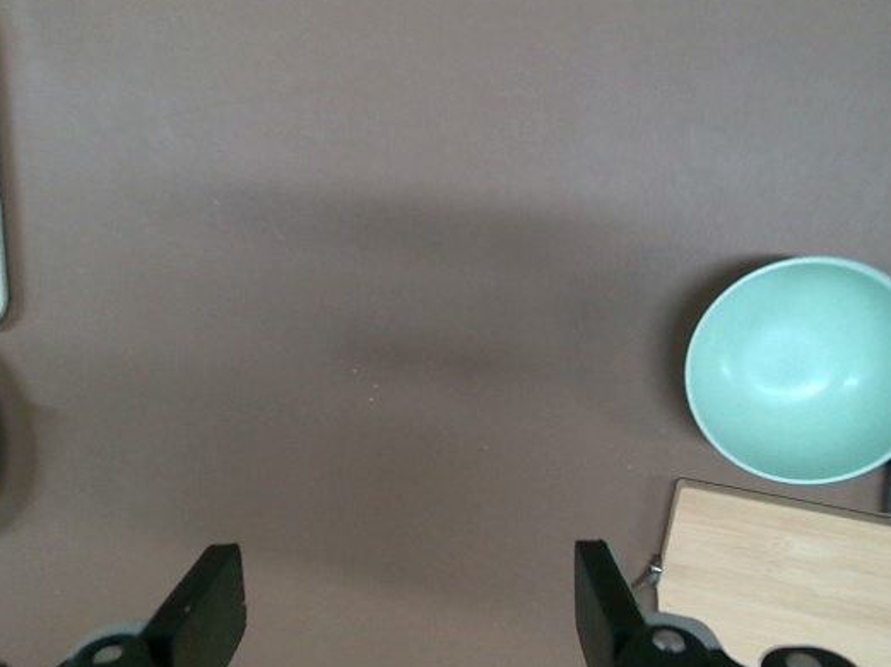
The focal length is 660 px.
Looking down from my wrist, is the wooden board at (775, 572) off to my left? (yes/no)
No
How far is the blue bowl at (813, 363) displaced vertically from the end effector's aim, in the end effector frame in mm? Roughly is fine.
Up: 4mm
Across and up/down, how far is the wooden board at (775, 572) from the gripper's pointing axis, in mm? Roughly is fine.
Right: 229mm, down: 141mm
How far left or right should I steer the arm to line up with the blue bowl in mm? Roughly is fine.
Right: 237mm
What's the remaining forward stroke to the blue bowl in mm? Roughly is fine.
About 245mm
